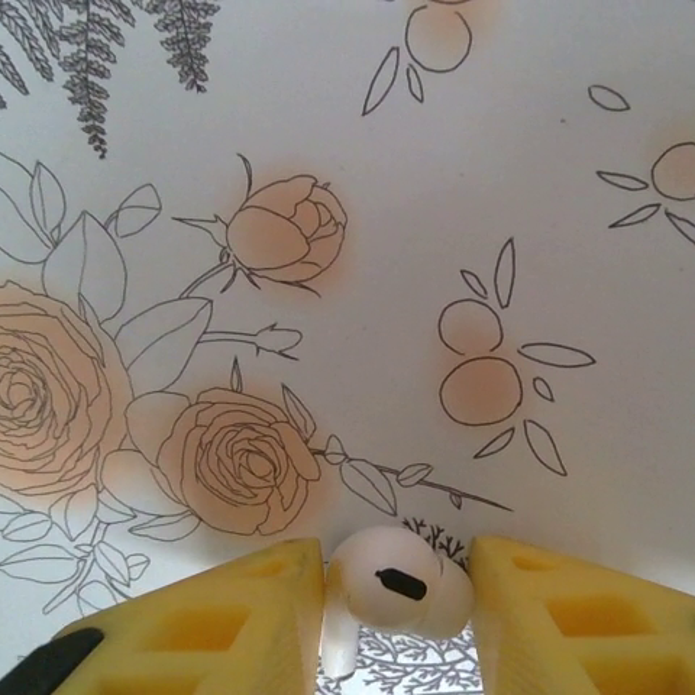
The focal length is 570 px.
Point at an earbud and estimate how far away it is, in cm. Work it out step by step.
Location: (396, 581)
Edges: (361, 532), (398, 631)
Size in pixels = √((398 - 361)² + (631 - 532)²) = 106 px
Actual size ≈ 1.6 cm
Depth = focal length · actual size / size in pixels = 570 · 1.6 / 106 = 8.6 cm
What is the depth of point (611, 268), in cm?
8.2
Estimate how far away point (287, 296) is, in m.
0.09
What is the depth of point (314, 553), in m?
0.09
